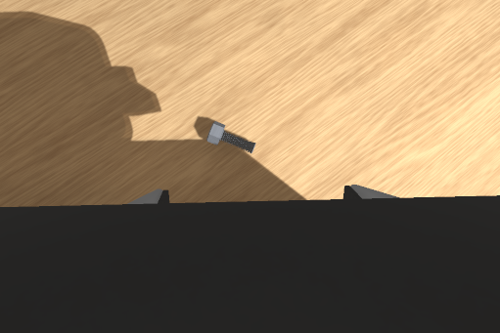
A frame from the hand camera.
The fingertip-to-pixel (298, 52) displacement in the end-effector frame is 4.2 centimetres right, 4.8 centimetres up and 13.0 centimetres forward.
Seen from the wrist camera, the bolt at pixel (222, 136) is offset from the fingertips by 1.2 centimetres left.
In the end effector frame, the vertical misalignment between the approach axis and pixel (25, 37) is 5.8 centimetres up.
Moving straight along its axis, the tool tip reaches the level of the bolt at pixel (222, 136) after 9.1 centimetres.
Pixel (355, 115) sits 20.5 centimetres from the camera.
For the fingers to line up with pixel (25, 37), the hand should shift 14.3 centimetres left.
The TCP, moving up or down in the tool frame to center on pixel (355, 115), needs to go 0.7 centimetres up.
